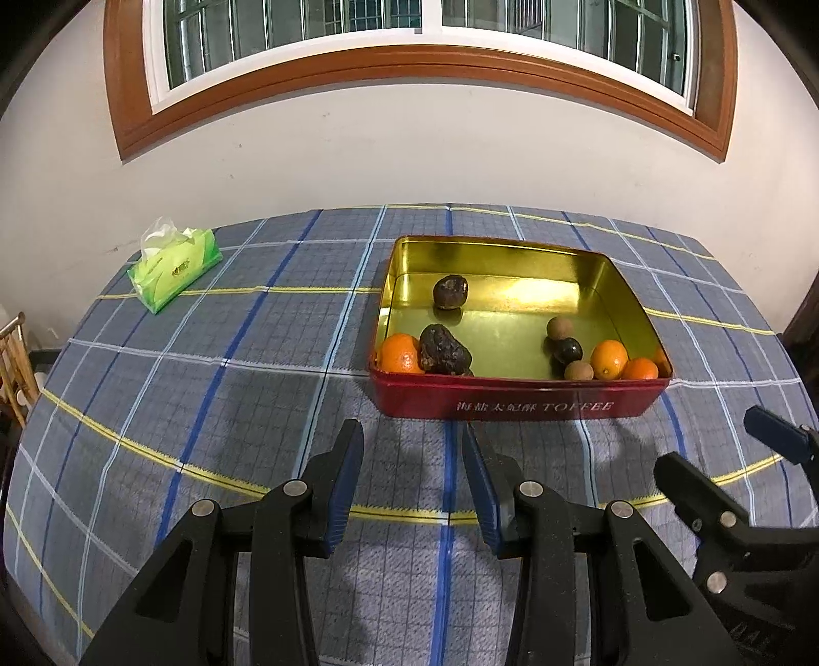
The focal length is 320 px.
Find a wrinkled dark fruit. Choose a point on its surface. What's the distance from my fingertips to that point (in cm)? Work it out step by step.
Where the fingertips would meet: pixel (410, 428), depth ≈ 13.1 cm
Wrinkled dark fruit: pixel (442, 354), depth ≈ 20.0 cm
Forward = object depth - fingertip depth = 20.0 - 13.1 = 6.9 cm
Right of the fingertips ≈ 2.0 cm
Down from the fingertips ≈ -3.0 cm
Total distance = √(forward² + right² + down²) = √(6.9² + 2.0² + (-3.0)²) = 7.8 cm
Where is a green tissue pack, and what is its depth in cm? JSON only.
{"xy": [174, 257], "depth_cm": 31.9}
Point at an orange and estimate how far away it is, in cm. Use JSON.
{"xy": [609, 357], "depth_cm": 21.9}
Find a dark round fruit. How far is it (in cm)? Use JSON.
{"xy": [567, 350], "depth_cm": 23.8}
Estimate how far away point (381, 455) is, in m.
0.205
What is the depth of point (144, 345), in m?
0.283
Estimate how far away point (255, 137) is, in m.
0.474
